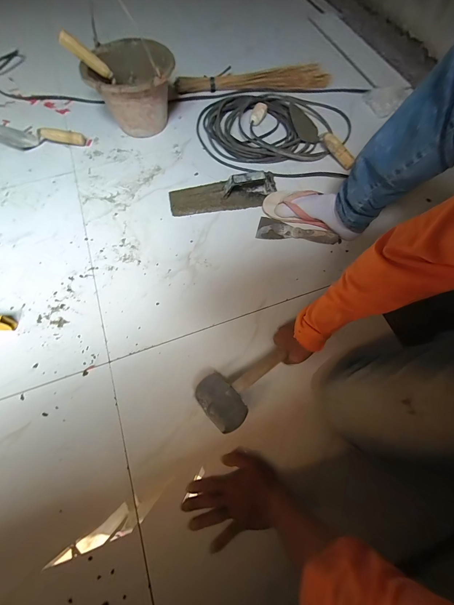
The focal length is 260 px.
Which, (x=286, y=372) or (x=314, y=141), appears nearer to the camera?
(x=286, y=372)

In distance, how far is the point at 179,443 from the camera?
0.50m

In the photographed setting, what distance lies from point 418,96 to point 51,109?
1.13 m

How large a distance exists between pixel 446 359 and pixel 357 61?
1305 millimetres

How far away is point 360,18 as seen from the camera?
3.927 feet

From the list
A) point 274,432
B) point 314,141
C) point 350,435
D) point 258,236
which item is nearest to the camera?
point 350,435

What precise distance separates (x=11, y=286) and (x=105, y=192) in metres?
0.35

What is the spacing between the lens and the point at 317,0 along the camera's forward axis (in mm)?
1324

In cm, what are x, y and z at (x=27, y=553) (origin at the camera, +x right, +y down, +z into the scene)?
(-32.3, 40.8, 42.1)

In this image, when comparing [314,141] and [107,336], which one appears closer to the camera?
[107,336]

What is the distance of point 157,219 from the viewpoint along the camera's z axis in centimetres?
70.6

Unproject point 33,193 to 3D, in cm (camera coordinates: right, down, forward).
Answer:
(-56.6, -31.8, 75.9)

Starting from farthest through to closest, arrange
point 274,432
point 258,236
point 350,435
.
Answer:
point 258,236 > point 274,432 > point 350,435

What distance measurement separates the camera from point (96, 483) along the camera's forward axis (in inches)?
18.29

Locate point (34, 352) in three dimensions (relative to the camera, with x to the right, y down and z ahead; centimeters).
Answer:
(-41.6, 10.9, 56.2)

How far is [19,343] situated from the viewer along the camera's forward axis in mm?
573

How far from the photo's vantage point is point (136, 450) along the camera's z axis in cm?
48.7

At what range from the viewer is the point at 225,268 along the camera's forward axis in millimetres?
642

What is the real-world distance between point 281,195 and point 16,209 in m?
0.74

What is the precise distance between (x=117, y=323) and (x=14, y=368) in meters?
0.23

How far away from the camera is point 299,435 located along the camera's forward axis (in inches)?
19.93

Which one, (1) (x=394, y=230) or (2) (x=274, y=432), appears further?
(2) (x=274, y=432)

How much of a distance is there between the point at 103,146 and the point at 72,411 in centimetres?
80.4
